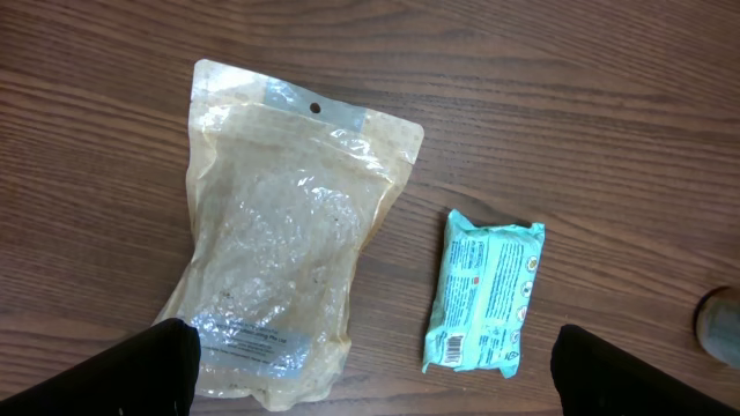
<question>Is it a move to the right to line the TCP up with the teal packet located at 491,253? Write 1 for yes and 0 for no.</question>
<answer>1</answer>
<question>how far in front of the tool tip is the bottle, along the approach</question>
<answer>Along where the gripper points, the separation between its tips and the bottle is 7 inches.</answer>
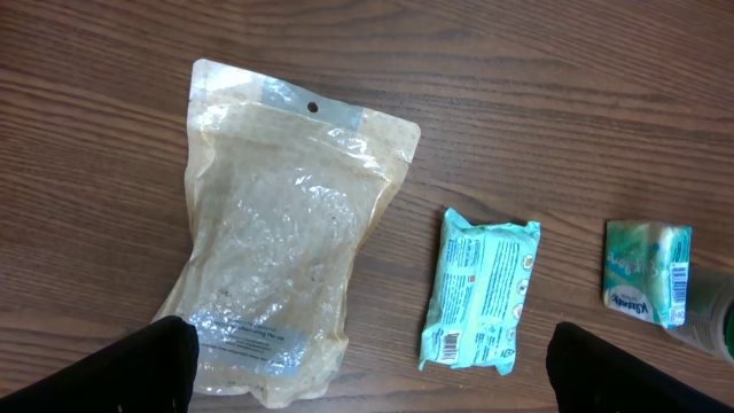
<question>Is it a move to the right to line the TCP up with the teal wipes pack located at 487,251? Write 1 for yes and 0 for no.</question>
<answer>1</answer>
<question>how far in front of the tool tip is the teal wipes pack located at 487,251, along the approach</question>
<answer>Along where the gripper points, the separation between its tips and the teal wipes pack located at 487,251 is 6 inches.</answer>
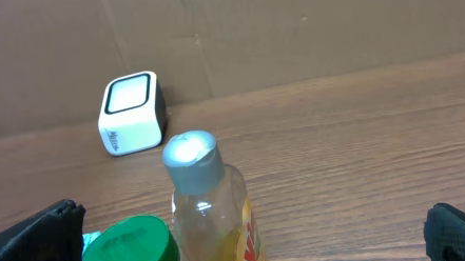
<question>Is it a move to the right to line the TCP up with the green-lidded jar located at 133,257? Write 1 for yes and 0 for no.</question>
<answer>0</answer>
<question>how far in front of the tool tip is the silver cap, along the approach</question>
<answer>Along where the gripper points, the separation between its tips and the silver cap is 3 inches.</answer>
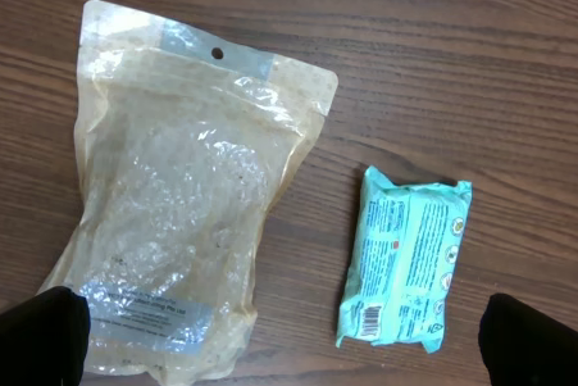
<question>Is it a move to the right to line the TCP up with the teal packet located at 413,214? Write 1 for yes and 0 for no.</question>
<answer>1</answer>
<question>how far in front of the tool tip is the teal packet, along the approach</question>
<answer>Along where the gripper points, the separation between its tips and the teal packet is 6 inches.</answer>
